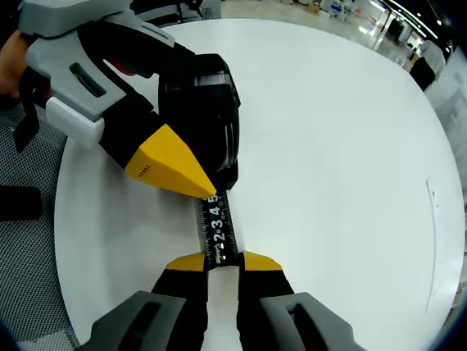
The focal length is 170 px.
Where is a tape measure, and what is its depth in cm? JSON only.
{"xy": [215, 225], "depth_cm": 11.7}
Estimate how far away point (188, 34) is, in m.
0.260
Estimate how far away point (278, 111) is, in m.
0.182
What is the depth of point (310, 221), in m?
0.137
